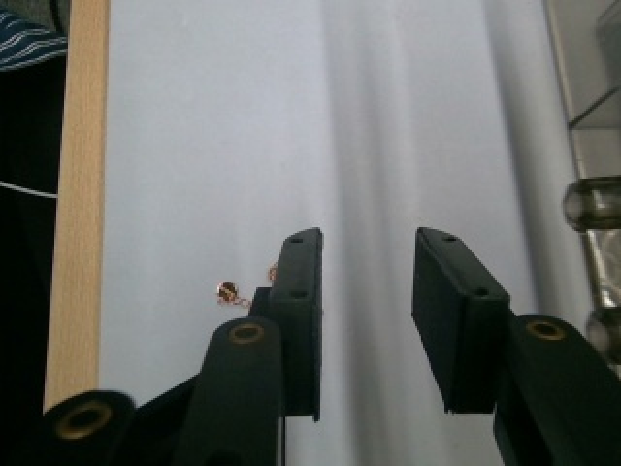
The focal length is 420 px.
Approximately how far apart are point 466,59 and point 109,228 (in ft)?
0.522

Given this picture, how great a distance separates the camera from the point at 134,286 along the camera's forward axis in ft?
0.502

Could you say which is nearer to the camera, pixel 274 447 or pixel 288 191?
pixel 274 447

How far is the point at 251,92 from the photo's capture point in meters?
0.170

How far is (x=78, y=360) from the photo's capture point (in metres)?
0.153

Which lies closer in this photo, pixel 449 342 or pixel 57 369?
pixel 449 342

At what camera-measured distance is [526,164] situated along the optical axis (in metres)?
0.168

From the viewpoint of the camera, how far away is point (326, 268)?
157 mm

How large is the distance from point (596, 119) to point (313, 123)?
0.121m

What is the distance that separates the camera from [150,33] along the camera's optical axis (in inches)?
6.82

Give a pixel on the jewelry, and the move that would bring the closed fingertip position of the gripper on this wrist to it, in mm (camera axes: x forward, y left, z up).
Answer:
(231, 292), offset (41, 43, -15)

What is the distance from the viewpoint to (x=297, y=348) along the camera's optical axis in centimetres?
7.2

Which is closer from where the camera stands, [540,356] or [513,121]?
[540,356]

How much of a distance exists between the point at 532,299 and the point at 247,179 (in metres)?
0.118

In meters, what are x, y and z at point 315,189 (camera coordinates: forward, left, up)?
(0.163, -0.002, 0.017)

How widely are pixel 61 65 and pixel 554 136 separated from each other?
260 millimetres

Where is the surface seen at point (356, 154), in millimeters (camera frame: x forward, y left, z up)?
(166, -18, 31)

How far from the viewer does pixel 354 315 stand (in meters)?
0.153
